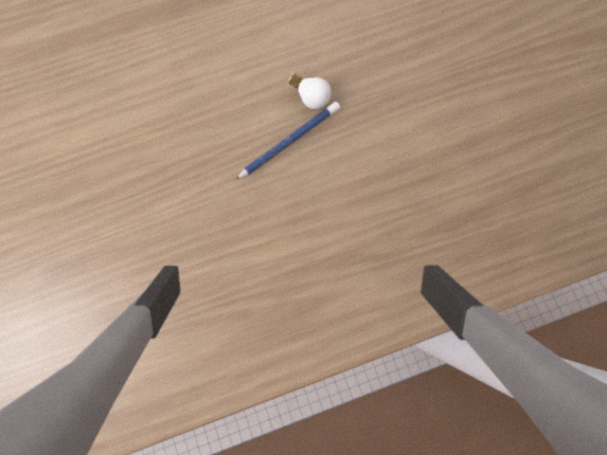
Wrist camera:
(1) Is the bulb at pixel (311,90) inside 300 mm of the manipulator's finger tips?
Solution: Yep.
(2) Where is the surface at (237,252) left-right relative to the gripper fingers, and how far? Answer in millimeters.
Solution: left: 45
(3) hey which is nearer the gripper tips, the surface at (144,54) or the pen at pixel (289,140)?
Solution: pen at pixel (289,140)
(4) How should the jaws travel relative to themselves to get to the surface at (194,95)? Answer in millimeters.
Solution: left: 92, up: 92, forward: 207
